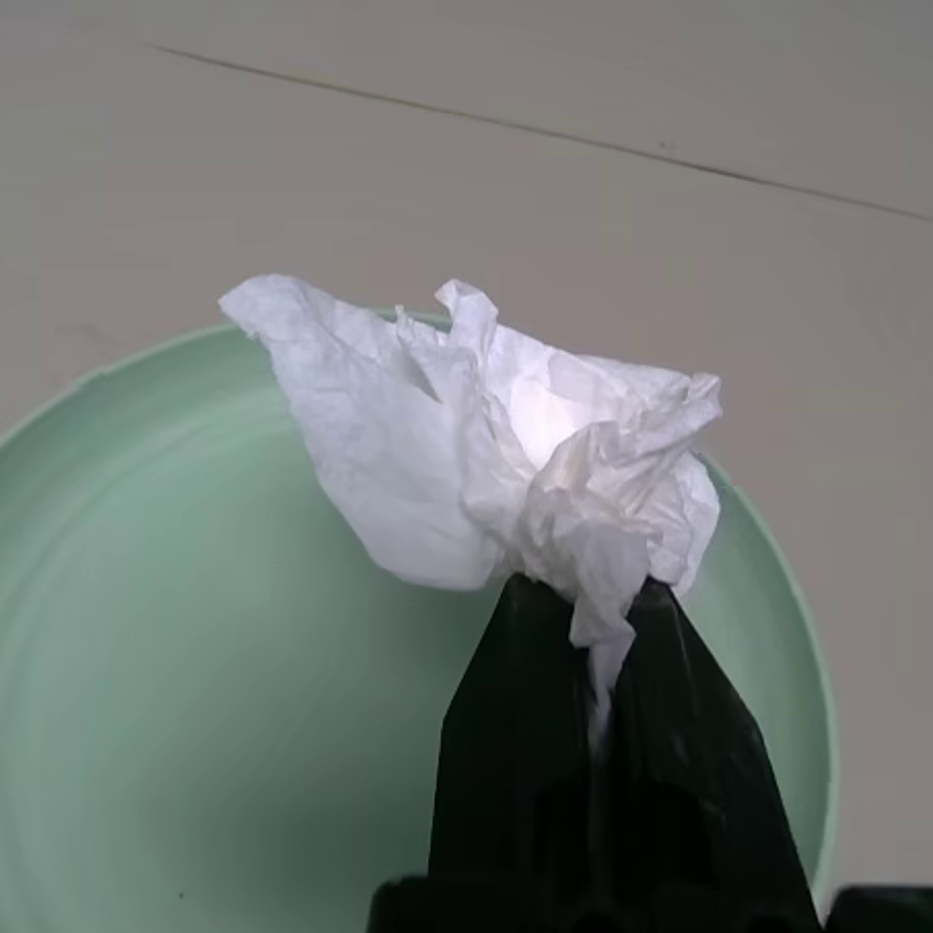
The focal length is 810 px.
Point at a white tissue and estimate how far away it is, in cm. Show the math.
Pixel: (480, 454)
Endpoints: (264, 277), (694, 571)
Size in pixels = sqrt((694 - 264)**2 + (571 - 277)**2) = 521 px
Physical size ~ 7.2 cm
Depth = focal length * physical size / size in pixels = 810 * 7.2 / 521 = 11.2 cm
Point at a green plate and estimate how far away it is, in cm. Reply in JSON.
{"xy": [145, 701], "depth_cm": 17.4}
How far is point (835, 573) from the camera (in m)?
0.232
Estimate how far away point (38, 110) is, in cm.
29.8
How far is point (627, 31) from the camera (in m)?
0.391
